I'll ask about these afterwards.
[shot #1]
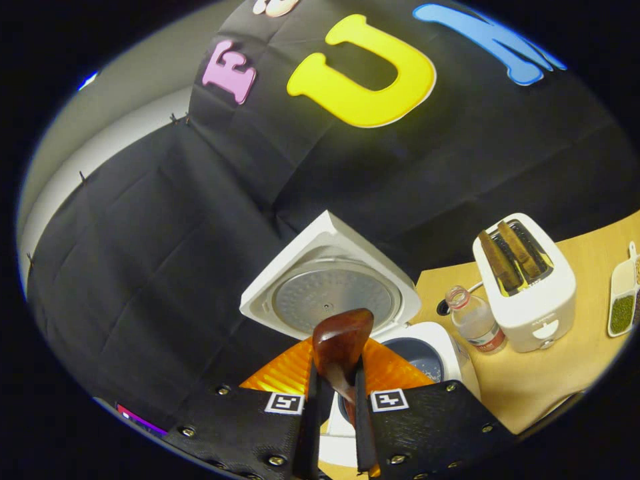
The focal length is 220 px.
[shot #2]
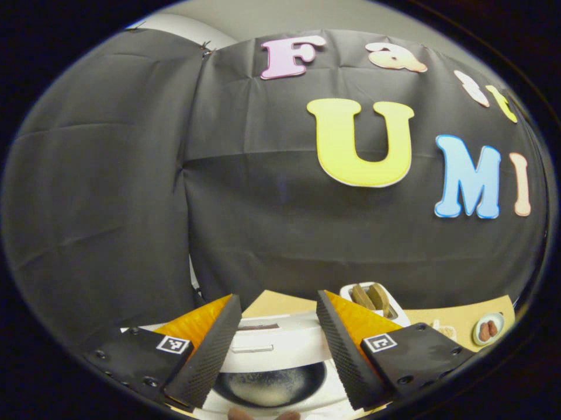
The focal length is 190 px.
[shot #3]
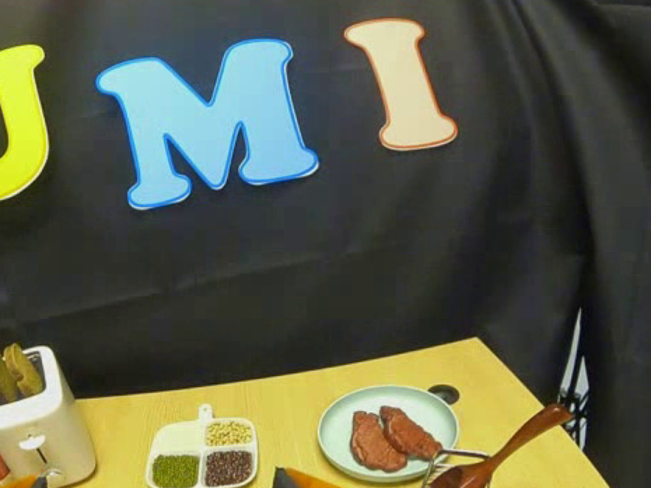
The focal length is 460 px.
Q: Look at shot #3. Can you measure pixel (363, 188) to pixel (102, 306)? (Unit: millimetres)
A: 538 mm
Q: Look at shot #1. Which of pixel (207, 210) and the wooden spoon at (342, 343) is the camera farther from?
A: pixel (207, 210)
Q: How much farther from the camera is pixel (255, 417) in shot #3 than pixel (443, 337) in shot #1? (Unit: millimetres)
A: 418 mm
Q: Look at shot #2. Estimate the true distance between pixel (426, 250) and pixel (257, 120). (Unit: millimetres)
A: 799 mm
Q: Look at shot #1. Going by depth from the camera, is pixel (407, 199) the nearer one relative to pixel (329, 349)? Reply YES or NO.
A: NO
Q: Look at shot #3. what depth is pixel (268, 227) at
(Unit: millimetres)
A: 796 mm
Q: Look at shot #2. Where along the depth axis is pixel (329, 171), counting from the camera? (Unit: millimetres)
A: 542 mm
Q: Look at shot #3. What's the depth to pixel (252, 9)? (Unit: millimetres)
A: 713 mm
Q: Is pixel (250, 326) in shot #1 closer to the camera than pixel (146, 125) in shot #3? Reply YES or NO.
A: NO
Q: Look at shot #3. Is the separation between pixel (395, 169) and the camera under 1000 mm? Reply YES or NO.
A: YES
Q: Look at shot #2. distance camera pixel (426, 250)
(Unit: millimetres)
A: 485 mm
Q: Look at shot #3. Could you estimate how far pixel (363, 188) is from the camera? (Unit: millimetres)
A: 839 mm
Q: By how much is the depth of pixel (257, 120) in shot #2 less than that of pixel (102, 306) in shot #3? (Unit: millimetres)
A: 118 mm
